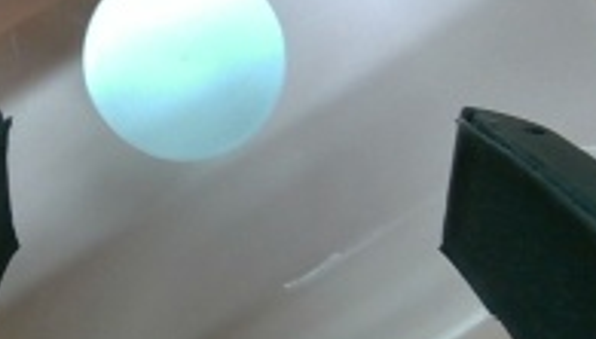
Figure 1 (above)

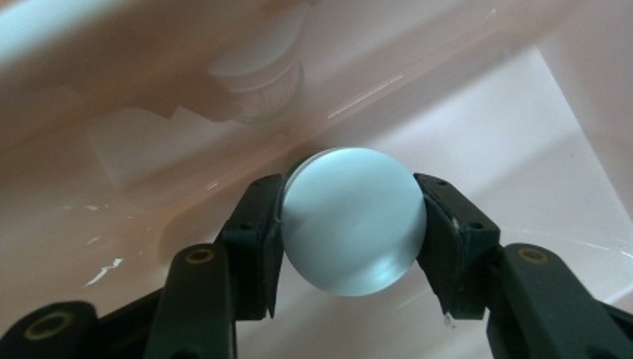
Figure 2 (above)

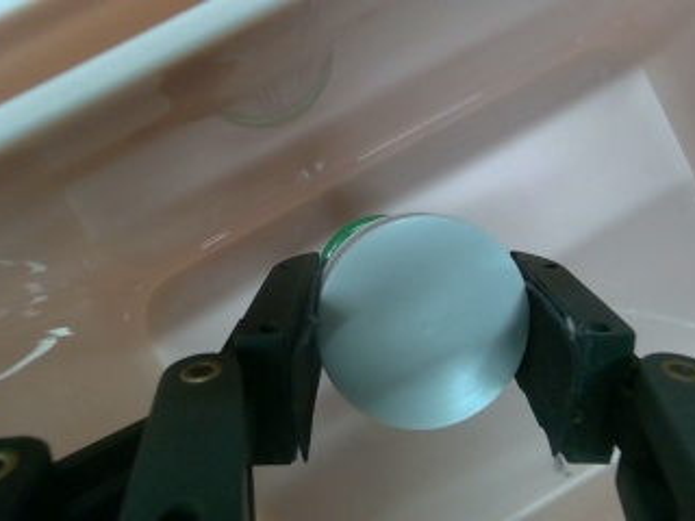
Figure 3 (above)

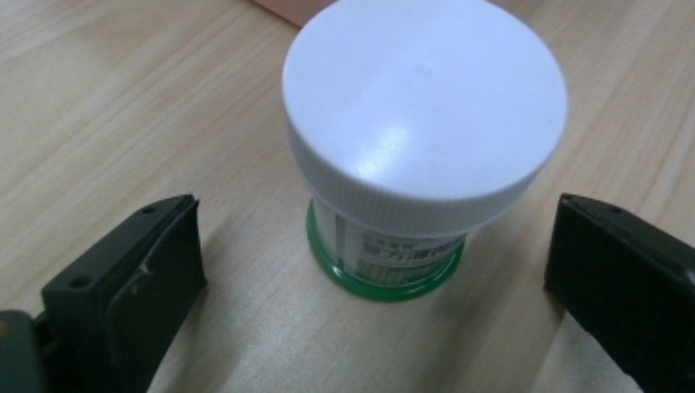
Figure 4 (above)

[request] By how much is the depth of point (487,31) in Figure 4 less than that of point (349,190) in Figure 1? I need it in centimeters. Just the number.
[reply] 13.5
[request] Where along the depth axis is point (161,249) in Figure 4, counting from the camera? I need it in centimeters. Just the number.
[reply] 7.1
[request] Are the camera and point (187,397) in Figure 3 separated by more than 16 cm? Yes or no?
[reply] No
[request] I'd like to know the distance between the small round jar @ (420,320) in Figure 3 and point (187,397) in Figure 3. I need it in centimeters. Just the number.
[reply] 4.3
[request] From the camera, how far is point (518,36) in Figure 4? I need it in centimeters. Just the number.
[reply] 6.4
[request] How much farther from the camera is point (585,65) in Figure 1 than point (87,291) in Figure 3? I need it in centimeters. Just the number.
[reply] 5.3
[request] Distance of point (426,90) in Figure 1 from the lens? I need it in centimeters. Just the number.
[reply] 20.3
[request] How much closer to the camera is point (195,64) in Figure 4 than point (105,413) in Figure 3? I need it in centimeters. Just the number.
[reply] 3.7
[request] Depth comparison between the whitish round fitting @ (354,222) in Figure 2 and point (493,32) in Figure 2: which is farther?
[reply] point (493,32) in Figure 2
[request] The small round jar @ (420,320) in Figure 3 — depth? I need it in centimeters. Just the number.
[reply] 8.7
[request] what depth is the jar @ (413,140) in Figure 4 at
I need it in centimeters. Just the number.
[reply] 5.5
